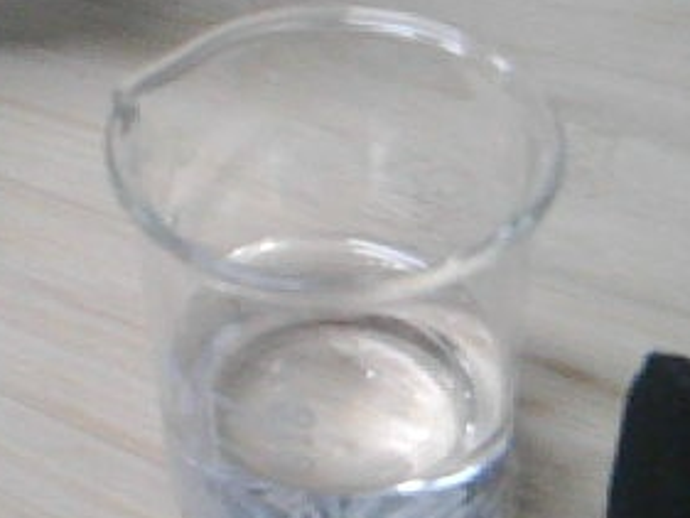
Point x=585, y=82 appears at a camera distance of 24 cm.
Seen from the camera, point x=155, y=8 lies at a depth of 26 cm.
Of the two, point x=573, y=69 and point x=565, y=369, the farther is point x=573, y=69.
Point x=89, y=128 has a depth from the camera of 23 cm.
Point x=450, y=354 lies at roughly 19 cm from the camera.
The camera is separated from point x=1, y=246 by 21 cm.
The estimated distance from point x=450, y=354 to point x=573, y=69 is 8 cm.
